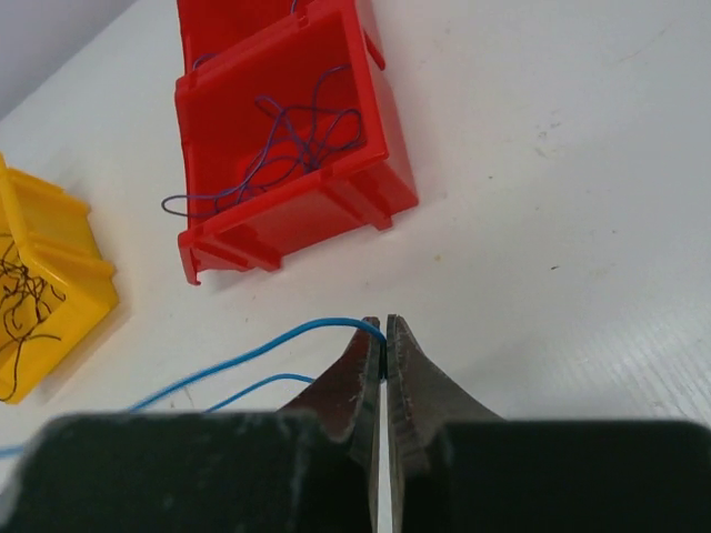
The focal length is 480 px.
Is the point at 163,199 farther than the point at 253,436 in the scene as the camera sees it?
Yes

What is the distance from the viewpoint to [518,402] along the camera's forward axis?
0.25m

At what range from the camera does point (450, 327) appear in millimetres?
283

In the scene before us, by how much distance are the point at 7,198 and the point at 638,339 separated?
472mm

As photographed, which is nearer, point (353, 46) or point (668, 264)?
point (668, 264)

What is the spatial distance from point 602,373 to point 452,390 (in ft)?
0.62

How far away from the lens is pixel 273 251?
339 mm

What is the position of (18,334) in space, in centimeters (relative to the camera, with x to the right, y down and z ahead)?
(-30.2, 6.2, 44.9)

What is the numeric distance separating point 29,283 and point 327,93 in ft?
1.15

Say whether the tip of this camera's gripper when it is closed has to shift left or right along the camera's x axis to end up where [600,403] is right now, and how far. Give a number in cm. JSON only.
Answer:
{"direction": "right", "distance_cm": 11.6}

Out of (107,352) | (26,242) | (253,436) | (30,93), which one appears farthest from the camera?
(30,93)

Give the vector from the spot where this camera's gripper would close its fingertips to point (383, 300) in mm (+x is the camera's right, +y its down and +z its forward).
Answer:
(10, 3, 161)

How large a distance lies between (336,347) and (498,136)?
0.17 m

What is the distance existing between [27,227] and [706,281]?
18.23 inches

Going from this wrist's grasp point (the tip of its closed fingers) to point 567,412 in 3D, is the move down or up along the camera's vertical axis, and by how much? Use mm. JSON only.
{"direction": "down", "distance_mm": 57}

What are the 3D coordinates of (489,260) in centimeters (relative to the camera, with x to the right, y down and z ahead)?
(8.1, -0.4, 28.5)

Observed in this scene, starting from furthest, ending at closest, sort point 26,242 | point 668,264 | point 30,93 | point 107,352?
point 30,93, point 107,352, point 26,242, point 668,264

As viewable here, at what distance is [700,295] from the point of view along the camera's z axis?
22.7 cm

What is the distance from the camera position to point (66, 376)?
0.43 m

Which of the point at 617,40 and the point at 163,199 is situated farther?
the point at 163,199

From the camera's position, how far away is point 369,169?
261 millimetres

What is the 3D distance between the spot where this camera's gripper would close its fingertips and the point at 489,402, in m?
0.14

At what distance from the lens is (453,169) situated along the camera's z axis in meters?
0.31

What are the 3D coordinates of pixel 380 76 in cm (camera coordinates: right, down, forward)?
(1.8, -12.9, 32.5)

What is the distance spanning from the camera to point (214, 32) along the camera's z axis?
1.401 feet

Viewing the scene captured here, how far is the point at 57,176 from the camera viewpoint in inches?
21.34

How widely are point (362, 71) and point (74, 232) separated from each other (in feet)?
1.06
